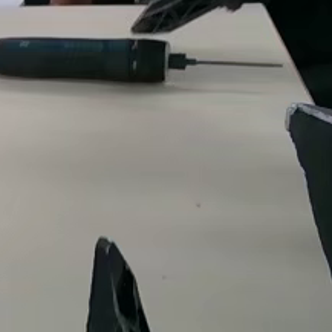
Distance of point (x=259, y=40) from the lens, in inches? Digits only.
25.2
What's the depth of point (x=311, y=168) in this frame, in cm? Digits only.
10.1
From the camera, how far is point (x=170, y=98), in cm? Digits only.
52.0
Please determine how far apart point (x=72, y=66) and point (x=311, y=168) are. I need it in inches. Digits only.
18.5
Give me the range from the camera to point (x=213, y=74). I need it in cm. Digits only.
56.2
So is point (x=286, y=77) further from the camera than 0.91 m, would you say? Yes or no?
No
